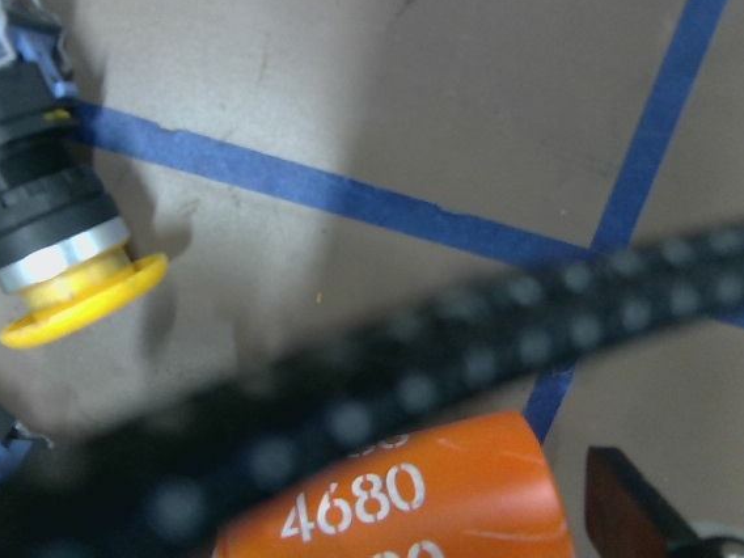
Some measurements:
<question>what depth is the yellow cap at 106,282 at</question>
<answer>12.9cm</answer>
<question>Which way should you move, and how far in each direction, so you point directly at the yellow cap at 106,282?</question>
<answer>left 6.3cm, then up 5.3cm</answer>
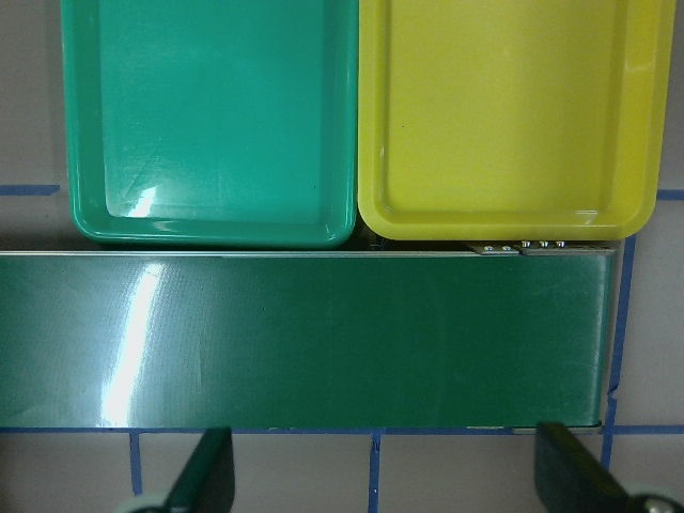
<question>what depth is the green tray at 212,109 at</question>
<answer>44.7cm</answer>
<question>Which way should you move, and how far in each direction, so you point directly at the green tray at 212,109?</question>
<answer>left 13.1cm, then up 15.7cm</answer>
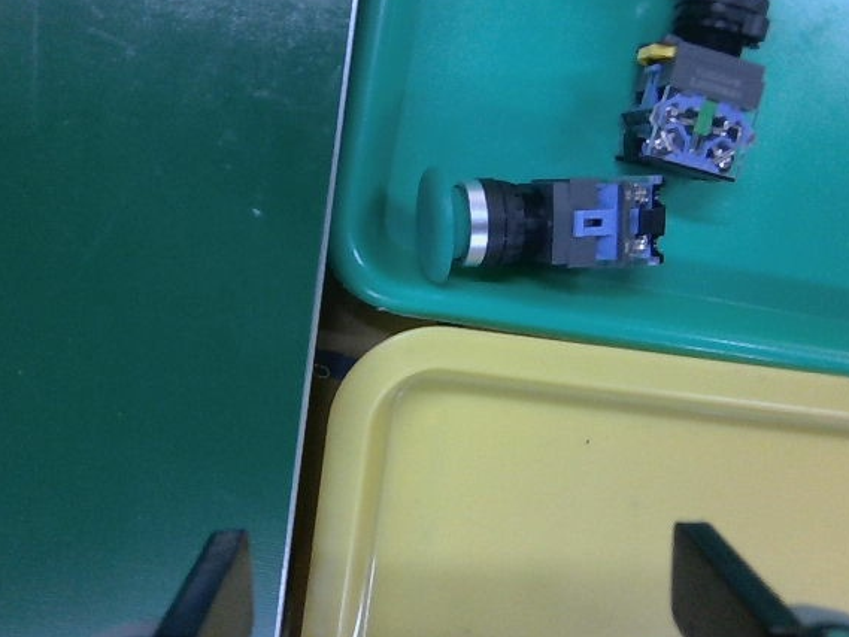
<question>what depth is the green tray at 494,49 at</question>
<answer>24.7cm</answer>
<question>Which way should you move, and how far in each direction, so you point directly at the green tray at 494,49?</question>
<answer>right 1.9cm, then up 13.4cm</answer>
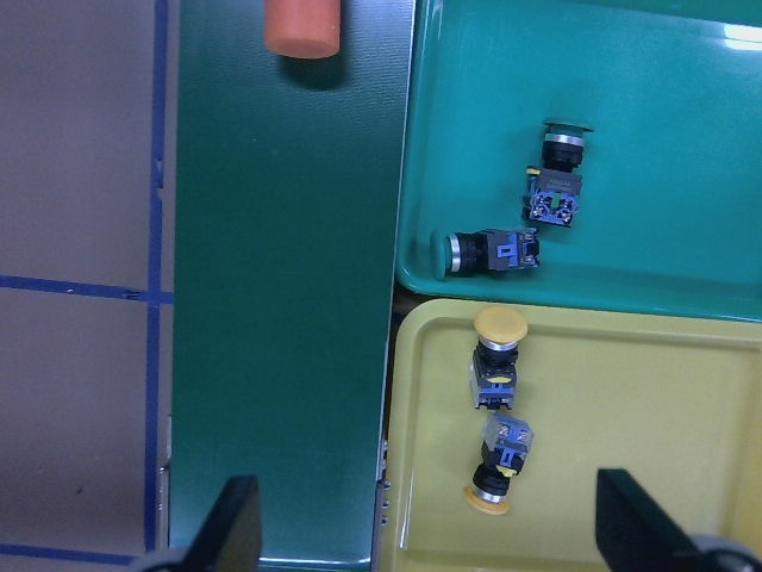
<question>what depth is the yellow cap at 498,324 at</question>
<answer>40.0cm</answer>
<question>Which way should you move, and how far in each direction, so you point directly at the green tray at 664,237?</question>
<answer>right 21.3cm, then up 6.5cm</answer>
